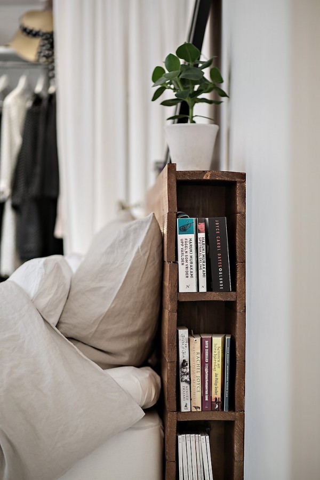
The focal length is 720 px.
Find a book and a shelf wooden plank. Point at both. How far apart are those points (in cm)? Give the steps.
Book: at (183, 368), depth ~ 160.9 cm
Shelf wooden plank: at (209, 176), depth ~ 161.5 cm
Gap across the image ~ 43.4 cm
Depth gap = 161.5 - 160.9 = 0.6 cm
Total distance = sqrt(gap across the image**2 + depth gap**2) = sqrt(43.4**2 + 0.6**2) = 43.4 cm
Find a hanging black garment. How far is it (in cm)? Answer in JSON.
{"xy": [37, 183], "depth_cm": 338.5}
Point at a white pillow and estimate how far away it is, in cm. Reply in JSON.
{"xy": [117, 294], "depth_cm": 169.5}
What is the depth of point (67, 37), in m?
3.39
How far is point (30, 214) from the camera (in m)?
3.40
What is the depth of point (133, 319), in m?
1.72
